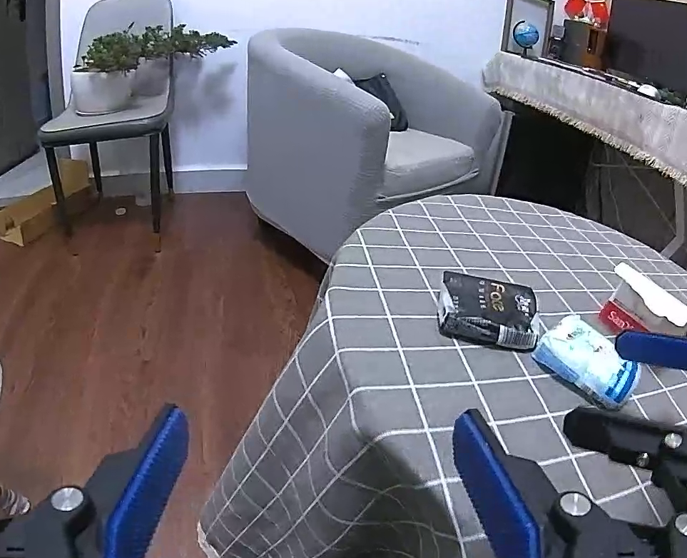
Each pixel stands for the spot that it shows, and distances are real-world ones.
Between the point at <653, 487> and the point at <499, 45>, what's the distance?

Looks like 1.864 m.

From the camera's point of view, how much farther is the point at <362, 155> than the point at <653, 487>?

The point at <362, 155> is 0.765 m farther back.

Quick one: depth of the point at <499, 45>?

Around 1.598 m.

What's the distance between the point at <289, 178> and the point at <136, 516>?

About 1.134 m apart.

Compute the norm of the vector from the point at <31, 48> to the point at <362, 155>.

Straight line: 2.327 m.

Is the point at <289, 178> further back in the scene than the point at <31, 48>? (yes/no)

No.

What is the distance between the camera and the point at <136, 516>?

0.075 m, roughly.

